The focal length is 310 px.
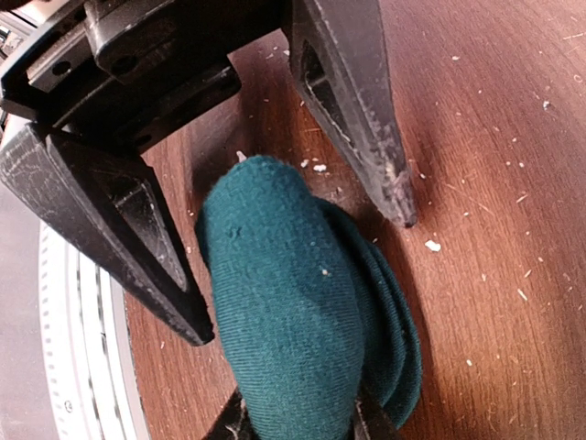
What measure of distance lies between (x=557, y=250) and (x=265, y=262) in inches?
3.49

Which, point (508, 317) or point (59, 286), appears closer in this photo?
point (508, 317)

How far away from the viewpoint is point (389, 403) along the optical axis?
0.260ft

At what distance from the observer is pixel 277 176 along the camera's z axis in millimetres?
75

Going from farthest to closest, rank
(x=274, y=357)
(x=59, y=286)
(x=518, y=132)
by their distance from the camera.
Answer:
(x=59, y=286), (x=518, y=132), (x=274, y=357)

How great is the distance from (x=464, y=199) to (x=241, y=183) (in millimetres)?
69

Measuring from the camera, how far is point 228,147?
137 millimetres

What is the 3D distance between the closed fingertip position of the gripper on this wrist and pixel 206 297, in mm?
56

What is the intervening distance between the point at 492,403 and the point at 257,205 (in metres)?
0.09

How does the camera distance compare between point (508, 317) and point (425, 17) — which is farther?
point (425, 17)

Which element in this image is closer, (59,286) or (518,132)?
(518,132)

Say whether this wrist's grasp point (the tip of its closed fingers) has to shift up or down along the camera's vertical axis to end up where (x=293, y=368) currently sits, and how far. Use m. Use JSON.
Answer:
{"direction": "up", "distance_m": 0.024}

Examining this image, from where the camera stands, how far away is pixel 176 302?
78mm

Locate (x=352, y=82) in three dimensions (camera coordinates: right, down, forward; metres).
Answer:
(0.013, -0.030, 0.065)

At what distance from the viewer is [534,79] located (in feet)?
0.28

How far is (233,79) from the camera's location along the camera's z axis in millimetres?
106

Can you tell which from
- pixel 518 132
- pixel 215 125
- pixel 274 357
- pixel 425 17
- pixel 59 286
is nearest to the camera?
pixel 274 357

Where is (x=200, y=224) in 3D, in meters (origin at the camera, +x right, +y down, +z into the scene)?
(-0.025, 0.002, 0.080)

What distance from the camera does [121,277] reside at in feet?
0.23

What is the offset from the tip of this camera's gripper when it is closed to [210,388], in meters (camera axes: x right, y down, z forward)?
(-0.039, 0.018, 0.024)

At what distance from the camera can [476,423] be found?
0.07 meters

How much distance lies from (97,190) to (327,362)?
7.0 centimetres

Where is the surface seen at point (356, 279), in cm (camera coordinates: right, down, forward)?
(1.8, 1.8, 9.1)

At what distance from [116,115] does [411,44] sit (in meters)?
0.12

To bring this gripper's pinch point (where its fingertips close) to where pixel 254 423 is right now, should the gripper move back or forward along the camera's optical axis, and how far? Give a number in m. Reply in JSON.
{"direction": "back", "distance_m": 0.031}

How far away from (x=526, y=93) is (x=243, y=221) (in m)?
0.11

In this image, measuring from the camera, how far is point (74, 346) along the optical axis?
16.7 centimetres
